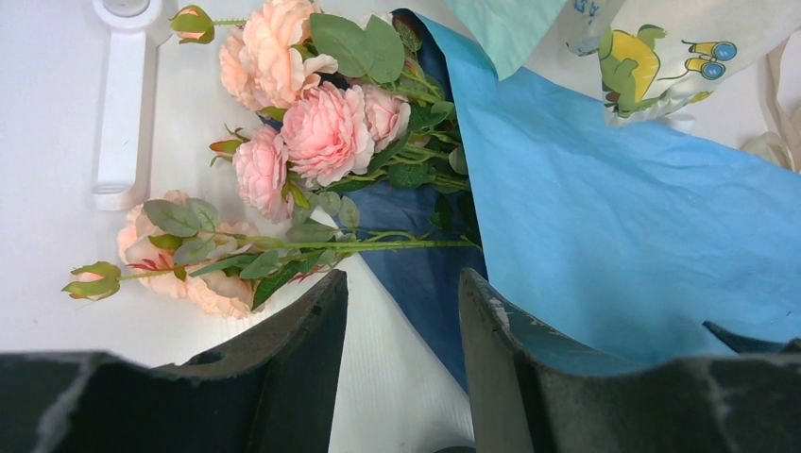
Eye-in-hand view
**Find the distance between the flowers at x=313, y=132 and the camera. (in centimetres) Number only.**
27.3

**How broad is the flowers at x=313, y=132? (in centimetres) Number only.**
5.9

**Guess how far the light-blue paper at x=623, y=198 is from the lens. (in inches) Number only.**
14.4

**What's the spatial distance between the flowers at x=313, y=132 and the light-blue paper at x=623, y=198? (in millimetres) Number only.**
276

